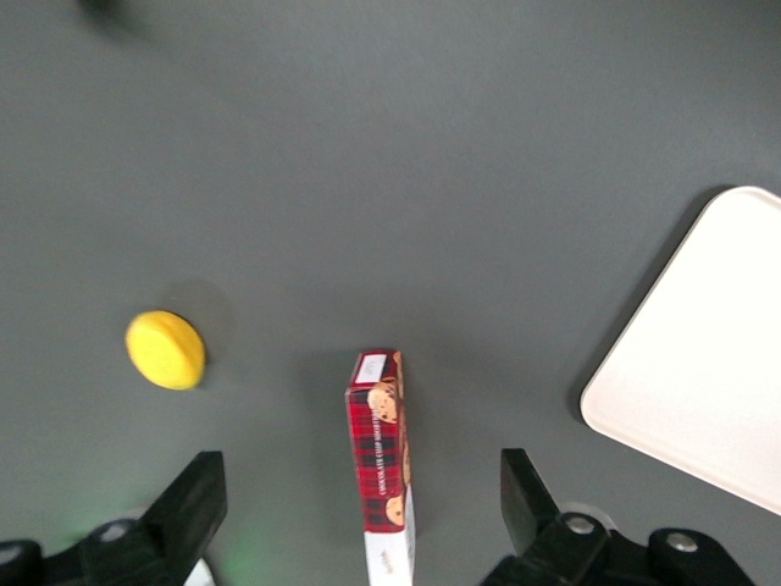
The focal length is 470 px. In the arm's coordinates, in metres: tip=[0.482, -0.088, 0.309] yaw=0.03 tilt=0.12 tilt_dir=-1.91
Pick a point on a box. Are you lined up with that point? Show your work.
Box: at (375, 391)
Where the gripper would land: (392, 268)
Gap right in the image ≈ -0.013 m
Gap up in the image ≈ -0.089 m
Image right, in the arm's axes = (cos(yaw), sin(yaw)) = (cos(0.03), sin(0.03)) = (1.000, 0.030)
Image up, in the arm's axes = (-sin(yaw), cos(yaw)) = (-0.030, 1.000)
Move = gap right × image right + gap up × image up = -0.013 × (1.000, 0.030) + (-0.089) × (-0.030, 1.000) = (-0.010, -0.089) m
Goal = tip + move = (0.482, -0.088) + (-0.010, -0.089) = (0.472, -0.177) m
Length of the move = √((-0.010)² + (-0.089)²) = 0.090 m
Lined up (within 0.02 m)? 0.090 ≥ 0.02, so no
